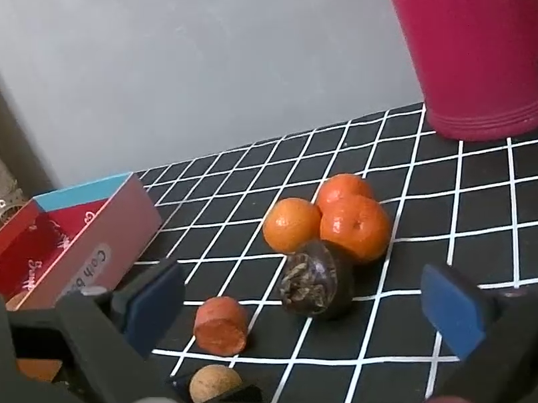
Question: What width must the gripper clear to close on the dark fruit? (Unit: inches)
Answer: 1.6 inches

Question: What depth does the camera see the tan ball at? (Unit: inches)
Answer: 8.5 inches

